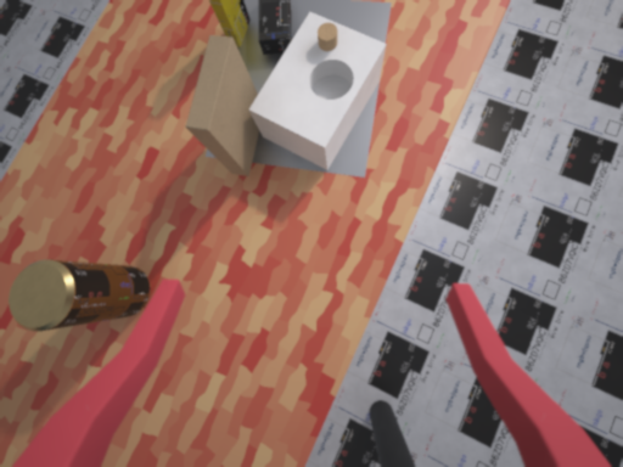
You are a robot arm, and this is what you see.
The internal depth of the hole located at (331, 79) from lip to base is 3 cm.
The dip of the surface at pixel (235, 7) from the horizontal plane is 90°.
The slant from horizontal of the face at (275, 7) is 0°.
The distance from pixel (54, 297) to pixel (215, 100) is 23 cm.
